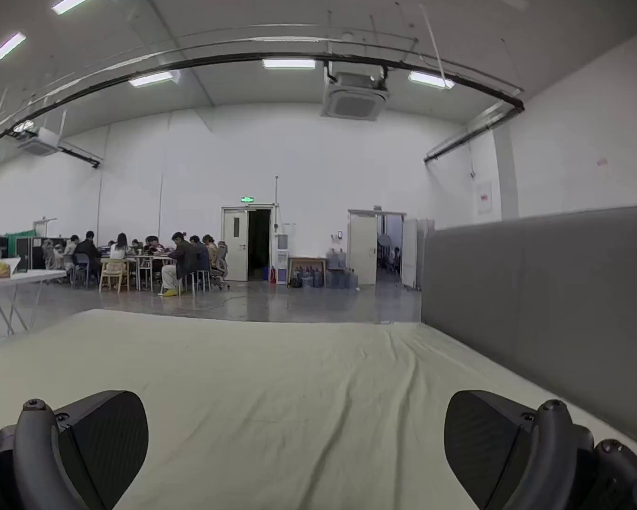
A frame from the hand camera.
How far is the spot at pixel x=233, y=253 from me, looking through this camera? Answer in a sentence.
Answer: The spot at pixel x=233, y=253 appears at a camera distance of 725cm.
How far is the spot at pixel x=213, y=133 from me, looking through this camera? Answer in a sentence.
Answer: The spot at pixel x=213, y=133 lies at roughly 704cm from the camera.
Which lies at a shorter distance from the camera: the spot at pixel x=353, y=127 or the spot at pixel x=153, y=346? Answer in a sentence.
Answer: Looking at the spot at pixel x=353, y=127 and the spot at pixel x=153, y=346, the camera sits closer to the spot at pixel x=153, y=346.
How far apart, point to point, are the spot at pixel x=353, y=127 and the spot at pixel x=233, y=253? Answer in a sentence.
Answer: As the crow flies, the spot at pixel x=353, y=127 to the spot at pixel x=233, y=253 is 516cm.
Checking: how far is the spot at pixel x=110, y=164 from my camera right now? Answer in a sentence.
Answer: The camera is separated from the spot at pixel x=110, y=164 by 657cm.
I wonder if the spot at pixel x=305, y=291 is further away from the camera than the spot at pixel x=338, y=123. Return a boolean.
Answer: false
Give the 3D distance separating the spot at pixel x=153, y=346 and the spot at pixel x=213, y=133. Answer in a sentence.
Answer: The actual distance between the spot at pixel x=153, y=346 and the spot at pixel x=213, y=133 is close to 777cm.
